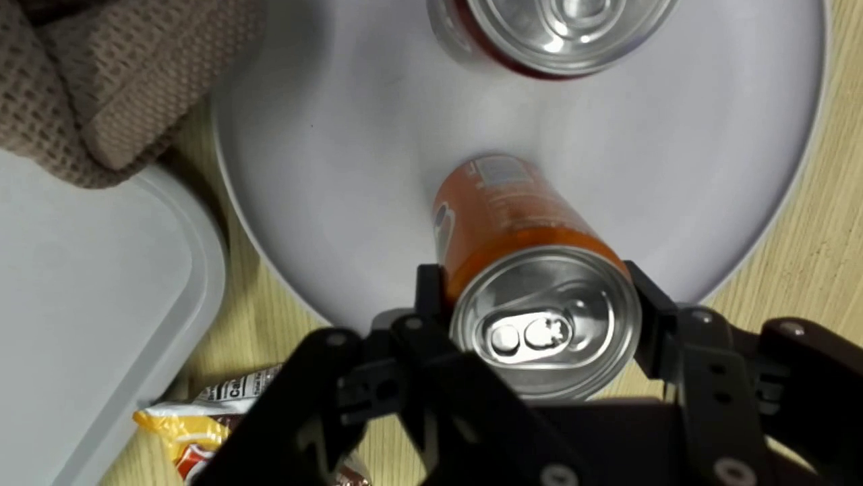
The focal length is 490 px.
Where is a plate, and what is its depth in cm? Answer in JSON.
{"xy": [338, 223], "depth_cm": 23.4}
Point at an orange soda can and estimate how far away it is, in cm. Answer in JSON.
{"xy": [518, 209], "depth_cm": 15.6}
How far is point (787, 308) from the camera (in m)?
0.277
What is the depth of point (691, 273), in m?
0.254
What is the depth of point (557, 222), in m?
0.144
